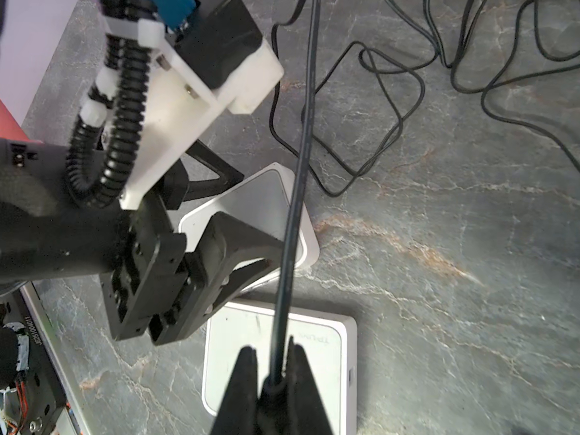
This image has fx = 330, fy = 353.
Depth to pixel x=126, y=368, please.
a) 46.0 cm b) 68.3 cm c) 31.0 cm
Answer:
c
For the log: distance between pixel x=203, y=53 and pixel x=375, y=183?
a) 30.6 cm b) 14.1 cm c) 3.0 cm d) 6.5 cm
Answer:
b
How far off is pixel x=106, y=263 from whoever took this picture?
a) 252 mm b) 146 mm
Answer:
b
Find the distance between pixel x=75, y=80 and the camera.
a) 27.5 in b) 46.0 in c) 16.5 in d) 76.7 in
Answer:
c
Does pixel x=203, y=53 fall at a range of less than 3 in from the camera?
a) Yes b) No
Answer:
b
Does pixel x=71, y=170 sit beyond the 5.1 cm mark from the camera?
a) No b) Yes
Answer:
b
